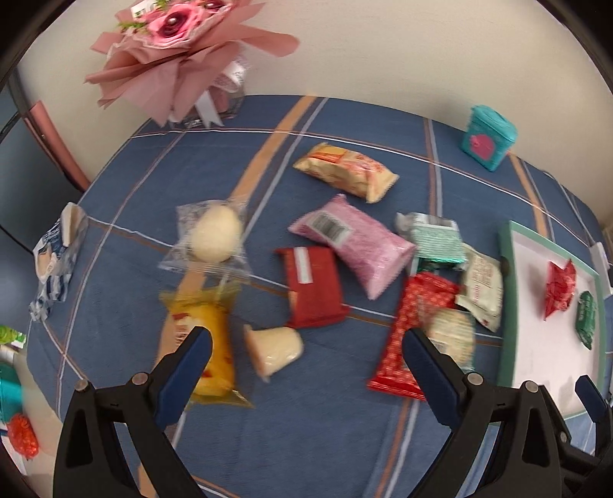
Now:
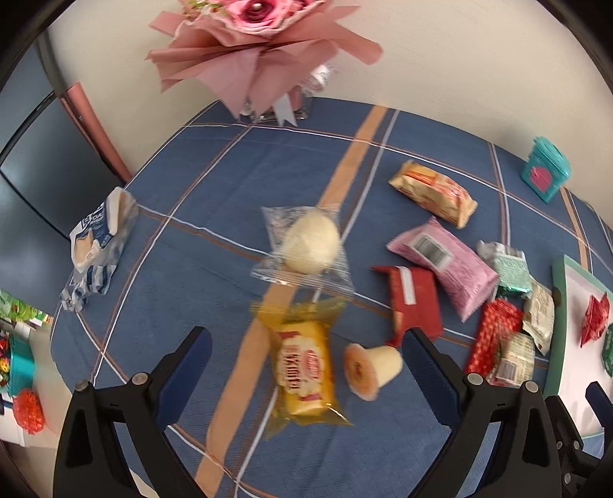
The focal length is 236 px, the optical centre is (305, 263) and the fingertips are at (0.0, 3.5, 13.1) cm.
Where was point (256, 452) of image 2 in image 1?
[182, 436]
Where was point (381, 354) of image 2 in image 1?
[272, 335]
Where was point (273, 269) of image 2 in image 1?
[181, 261]
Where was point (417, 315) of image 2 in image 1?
[313, 294]
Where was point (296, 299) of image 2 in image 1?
[204, 287]
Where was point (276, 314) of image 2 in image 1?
[175, 300]
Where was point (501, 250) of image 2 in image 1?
[422, 220]
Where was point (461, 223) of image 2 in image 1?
[373, 196]
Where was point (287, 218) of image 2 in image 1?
[191, 213]
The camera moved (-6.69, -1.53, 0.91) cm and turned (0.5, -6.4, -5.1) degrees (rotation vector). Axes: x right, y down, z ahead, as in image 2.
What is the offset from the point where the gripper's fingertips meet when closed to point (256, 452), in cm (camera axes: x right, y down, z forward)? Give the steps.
In image 1: (182, 436)
Lens distortion: too large to triangulate
Depth ≈ 15.4 cm
Right of the camera ≈ -4.3 cm
Down from the camera ≈ 16.6 cm
From the fingertips = (right, down, depth) − fingertips = (-4.3, 16.6, 15.4) − (0.0, 3.5, 13.1) = (-4.3, 13.1, 2.3) cm
Between the fingers? no
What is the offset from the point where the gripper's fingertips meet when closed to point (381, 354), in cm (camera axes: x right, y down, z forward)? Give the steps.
In image 1: (272, 335)
Lens distortion: too large to triangulate
Depth ≈ 16.0 cm
Right of the camera ≈ 5.7 cm
Down from the camera ≈ 6.8 cm
From the fingertips = (right, down, depth) − fingertips = (5.7, 6.8, 16.0) − (0.0, 3.5, 13.1) = (5.7, 3.3, 2.9) cm
Between the fingers? no
